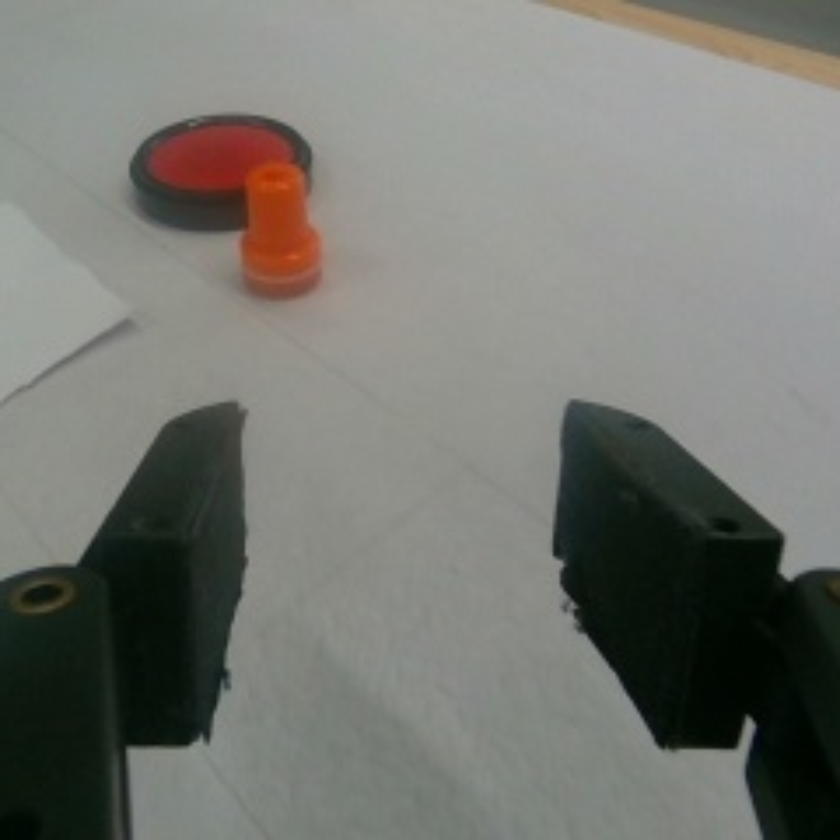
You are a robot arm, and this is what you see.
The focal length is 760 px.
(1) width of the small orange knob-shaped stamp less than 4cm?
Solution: yes
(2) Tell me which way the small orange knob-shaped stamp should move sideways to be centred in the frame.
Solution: right
